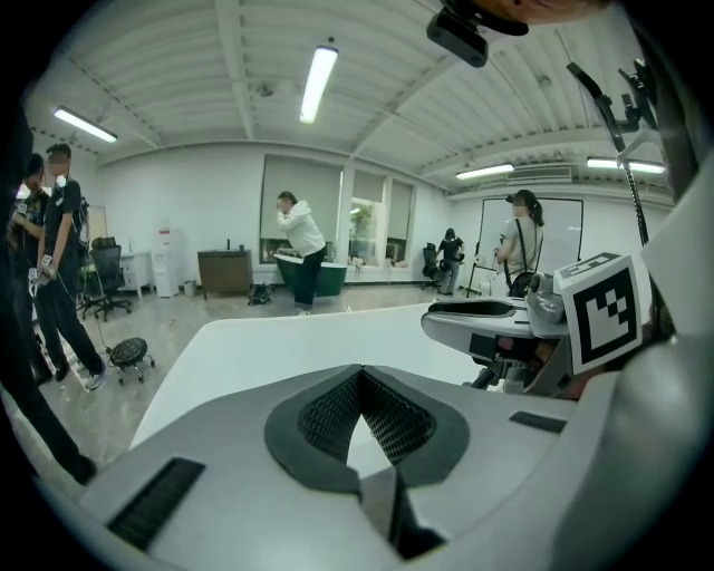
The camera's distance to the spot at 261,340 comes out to 62cm.
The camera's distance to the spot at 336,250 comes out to 346cm.
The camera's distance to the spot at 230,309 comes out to 193cm.
